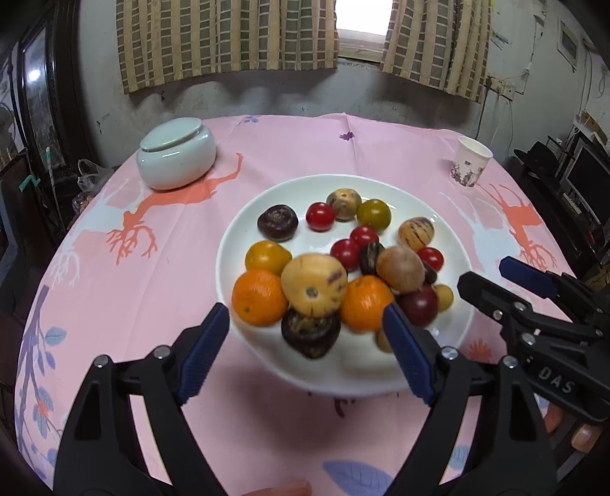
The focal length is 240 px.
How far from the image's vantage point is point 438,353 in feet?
0.232

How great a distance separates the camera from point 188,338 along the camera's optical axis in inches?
3.19

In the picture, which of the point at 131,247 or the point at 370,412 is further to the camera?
the point at 131,247

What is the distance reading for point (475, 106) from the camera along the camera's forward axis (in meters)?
0.737

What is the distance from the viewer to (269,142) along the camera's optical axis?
401 mm

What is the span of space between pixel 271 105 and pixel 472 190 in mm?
833

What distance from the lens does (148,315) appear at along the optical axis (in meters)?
0.188

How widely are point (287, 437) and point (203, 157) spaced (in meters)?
0.365

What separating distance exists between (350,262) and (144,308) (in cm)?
21.2

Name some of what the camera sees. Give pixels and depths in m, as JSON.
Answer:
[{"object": "white plate", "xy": [248, 225], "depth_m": 0.244}, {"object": "paper cup", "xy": [472, 161], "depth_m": 0.301}, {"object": "pale green lidded ceramic jar", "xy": [176, 153], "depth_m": 0.283}]

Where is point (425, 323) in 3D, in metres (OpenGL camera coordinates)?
(0.101, -0.068, -0.170)

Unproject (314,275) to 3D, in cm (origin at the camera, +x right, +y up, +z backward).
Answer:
(0.6, -2.1, -14.8)

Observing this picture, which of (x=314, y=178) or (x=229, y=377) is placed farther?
(x=314, y=178)

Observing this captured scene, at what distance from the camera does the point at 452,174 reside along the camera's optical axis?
35.6 cm

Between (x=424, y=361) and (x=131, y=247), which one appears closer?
(x=424, y=361)

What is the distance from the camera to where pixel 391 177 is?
34.4 cm

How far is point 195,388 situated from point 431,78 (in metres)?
0.967

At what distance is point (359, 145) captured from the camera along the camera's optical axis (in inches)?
15.64
